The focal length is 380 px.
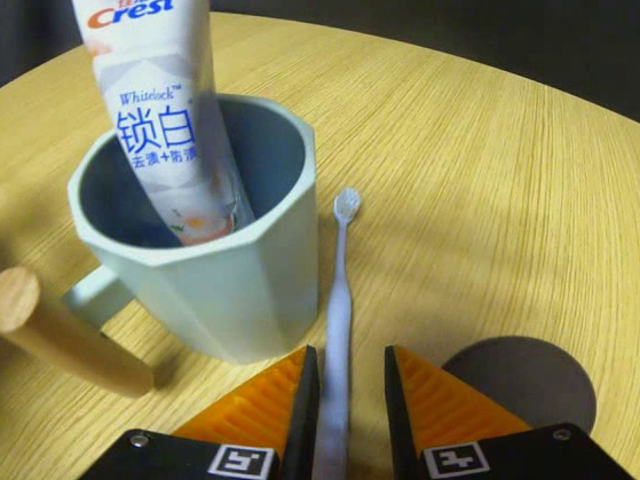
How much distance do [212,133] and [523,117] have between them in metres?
0.30

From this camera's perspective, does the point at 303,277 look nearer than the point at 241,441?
No

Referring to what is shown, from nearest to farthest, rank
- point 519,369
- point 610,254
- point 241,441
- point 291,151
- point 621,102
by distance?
point 241,441 < point 291,151 < point 519,369 < point 610,254 < point 621,102

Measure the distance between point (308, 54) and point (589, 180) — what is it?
32.1cm

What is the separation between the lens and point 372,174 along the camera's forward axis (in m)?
0.23

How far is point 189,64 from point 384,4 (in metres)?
0.39

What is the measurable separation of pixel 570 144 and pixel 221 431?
336 millimetres

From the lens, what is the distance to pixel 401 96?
0.30 meters

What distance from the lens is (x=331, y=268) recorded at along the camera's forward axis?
0.626 feet

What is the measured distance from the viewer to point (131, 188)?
0.400 ft

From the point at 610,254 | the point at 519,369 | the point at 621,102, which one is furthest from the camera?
the point at 621,102

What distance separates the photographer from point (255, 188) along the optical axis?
15.5 centimetres

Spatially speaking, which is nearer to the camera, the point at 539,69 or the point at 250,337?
the point at 250,337

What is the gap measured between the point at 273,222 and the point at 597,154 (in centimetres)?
31.4

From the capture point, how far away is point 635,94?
0.843ft

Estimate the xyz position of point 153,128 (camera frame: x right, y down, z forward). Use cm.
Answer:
(-5.0, -3.6, 9.7)

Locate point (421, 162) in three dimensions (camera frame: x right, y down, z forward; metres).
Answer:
(0.071, -0.060, 0.242)

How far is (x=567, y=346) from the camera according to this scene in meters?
0.15

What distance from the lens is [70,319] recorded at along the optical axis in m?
0.09

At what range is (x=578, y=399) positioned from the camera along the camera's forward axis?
0.13m

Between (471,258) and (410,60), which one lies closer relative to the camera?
(471,258)

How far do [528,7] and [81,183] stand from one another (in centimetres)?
41.2

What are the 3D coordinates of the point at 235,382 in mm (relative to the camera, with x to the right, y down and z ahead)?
(-39, 74, 153)
